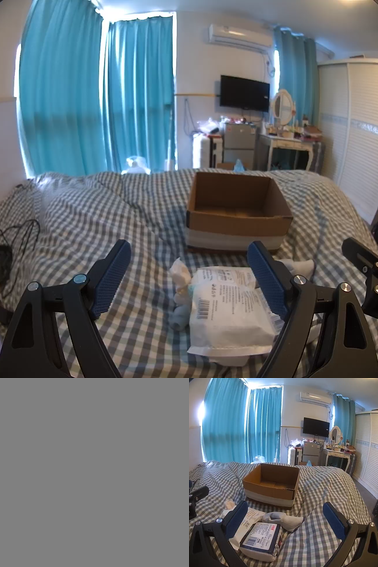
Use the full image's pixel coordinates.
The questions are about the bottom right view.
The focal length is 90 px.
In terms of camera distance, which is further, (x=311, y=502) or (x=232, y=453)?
(x=232, y=453)

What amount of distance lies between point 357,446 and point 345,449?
1.914 feet

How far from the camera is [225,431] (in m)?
1.226

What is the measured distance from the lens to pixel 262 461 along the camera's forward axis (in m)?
2.061

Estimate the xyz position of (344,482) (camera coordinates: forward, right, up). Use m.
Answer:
(0.402, 0.330, -0.052)

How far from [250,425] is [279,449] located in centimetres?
105.9

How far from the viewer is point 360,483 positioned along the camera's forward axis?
5.711 feet

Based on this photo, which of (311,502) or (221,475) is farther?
(221,475)

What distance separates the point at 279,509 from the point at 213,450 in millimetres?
1357

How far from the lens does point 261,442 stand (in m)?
2.261

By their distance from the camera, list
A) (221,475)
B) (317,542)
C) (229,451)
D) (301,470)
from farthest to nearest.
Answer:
1. (229,451)
2. (301,470)
3. (221,475)
4. (317,542)

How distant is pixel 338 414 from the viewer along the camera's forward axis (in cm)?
175.7

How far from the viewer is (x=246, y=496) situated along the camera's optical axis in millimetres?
394

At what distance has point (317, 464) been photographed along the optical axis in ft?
6.728

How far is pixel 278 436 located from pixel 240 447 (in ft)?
3.272

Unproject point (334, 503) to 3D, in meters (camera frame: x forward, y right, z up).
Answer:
(0.278, 0.186, -0.112)

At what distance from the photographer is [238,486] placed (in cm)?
46.2
